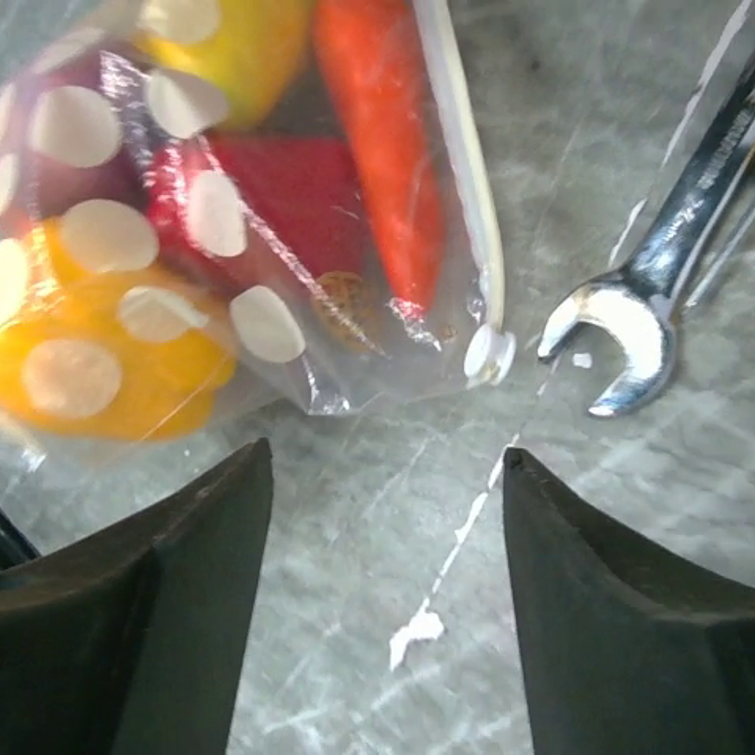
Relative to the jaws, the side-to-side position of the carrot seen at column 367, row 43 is 0.011 m left.
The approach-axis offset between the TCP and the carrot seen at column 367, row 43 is 0.180 m.
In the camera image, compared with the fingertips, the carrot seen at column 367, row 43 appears higher.
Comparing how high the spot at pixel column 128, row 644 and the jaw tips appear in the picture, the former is lower.
